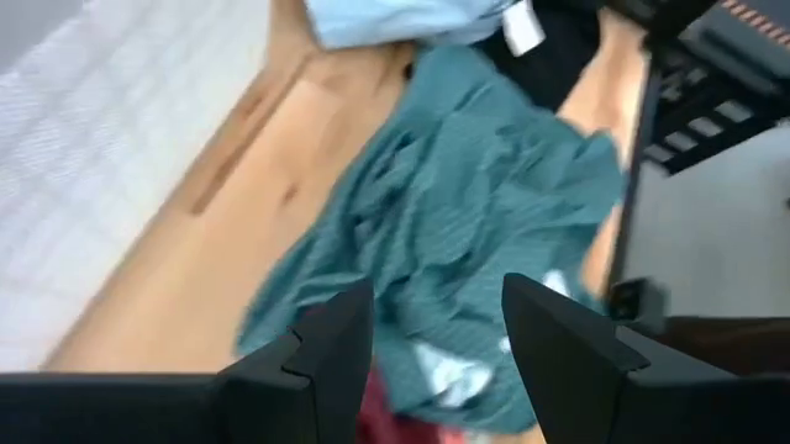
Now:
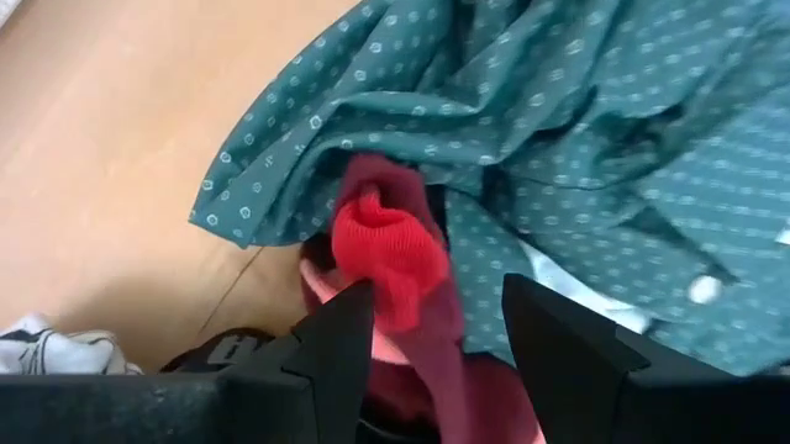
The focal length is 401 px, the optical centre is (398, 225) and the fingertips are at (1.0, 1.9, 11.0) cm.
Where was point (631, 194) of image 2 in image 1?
[455, 300]
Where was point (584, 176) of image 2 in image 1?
[428, 296]
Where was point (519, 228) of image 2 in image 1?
[406, 332]
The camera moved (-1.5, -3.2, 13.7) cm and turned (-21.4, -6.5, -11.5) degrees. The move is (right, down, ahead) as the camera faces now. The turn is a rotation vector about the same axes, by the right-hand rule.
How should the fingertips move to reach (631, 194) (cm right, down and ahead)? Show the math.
In image 1: (455, 300)
Lens distortion: small
With the camera's turn undone = (455, 300) rotated by (21.4, 6.5, 11.5) degrees = (501, 164)
Shift in x = 501 − 631 = -130 px
Pixels from centre = 501 − 398 = 103 px
Depth = (focal length × move right − pixels from centre × move ahead) ÷ shift = (401 × (-1.5) − 103 × 13.7) ÷ (-130) = (-601.5 − 1411.1) ÷ (-130) = -2012.6 ÷ (-130) = 15.5 cm
Right of the camera = (x − centre x) × depth ÷ focal length = (631 − 398) × 15.5 ÷ 401 = 9.0 cm
Down from the camera = (y − centre y) × depth ÷ focal length = (194 − 225) × 15.5 ÷ 401 = -1.2 cm
From the fingertips = (right, down, depth) − fingertips = (9.0, -1.2, 15.5) − (1.0, 1.9, 11.0) = (8.0, -3.1, 4.5) cm
Between the fingers? no
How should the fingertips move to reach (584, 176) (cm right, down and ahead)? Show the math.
In image 1: (428, 296)
Lens distortion: small
With the camera's turn undone = (428, 296) rotated by (21.4, 6.5, 11.5) degrees = (475, 155)
Shift in x = 475 − 584 = -109 px
Pixels from centre = 475 − 398 = 77 px
Depth = (focal length × move right − pixels from centre × move ahead) ÷ shift = (401 × (-1.5) − 77 × 13.7) ÷ (-109) = (-601.5 − 1054.9) ÷ (-109) = -1656.4 ÷ (-109) = 15.2 cm
Right of the camera = (x − centre x) × depth ÷ focal length = (584 − 398) × 15.2 ÷ 401 = 7.1 cm
Down from the camera = (y − centre y) × depth ÷ focal length = (176 − 225) × 15.2 ÷ 401 = -1.9 cm
From the fingertips = (right, down, depth) − fingertips = (7.1, -1.9, 15.2) − (1.0, 1.9, 11.0) = (6.1, -3.8, 4.2) cm
Between the fingers? no
